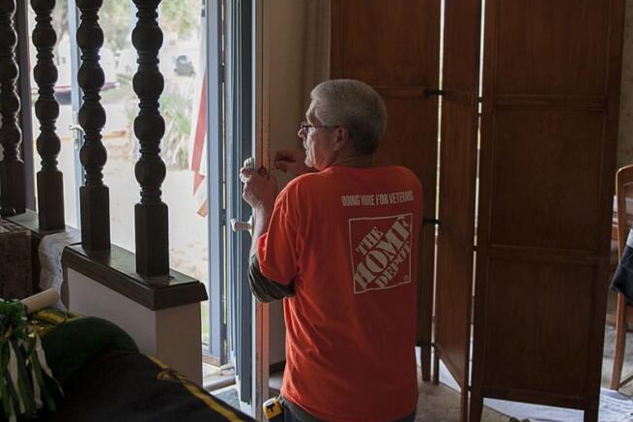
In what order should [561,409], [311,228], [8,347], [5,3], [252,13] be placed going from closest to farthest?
[8,347] → [311,228] → [5,3] → [252,13] → [561,409]

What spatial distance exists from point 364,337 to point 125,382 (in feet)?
2.73

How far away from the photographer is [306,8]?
12.4ft

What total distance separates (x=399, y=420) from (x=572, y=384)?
1.37 metres

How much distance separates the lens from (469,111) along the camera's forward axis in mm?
3036

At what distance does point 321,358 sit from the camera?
1903 mm

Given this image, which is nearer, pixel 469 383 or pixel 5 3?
pixel 5 3

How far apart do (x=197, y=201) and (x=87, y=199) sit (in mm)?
2411

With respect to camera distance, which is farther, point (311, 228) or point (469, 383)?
point (469, 383)

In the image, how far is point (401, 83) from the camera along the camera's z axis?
3473 mm

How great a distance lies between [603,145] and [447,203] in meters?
0.73

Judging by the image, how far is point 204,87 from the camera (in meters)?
3.88

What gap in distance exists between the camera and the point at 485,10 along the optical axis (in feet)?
9.56

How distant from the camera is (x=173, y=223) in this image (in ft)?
14.7

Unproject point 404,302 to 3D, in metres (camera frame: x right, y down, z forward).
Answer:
(0.22, 0.23, 1.96)

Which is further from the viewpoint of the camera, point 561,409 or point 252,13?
point 561,409

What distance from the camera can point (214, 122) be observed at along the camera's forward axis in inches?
147

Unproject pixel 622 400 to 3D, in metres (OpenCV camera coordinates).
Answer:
(1.36, 0.84, 3.58)

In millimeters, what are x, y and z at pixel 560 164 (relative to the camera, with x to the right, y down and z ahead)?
(899, -175, 2927)

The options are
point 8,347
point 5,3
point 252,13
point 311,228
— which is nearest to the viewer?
point 8,347

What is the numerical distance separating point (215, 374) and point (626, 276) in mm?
1922

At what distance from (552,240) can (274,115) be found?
1.47 meters

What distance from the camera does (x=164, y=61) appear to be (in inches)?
172
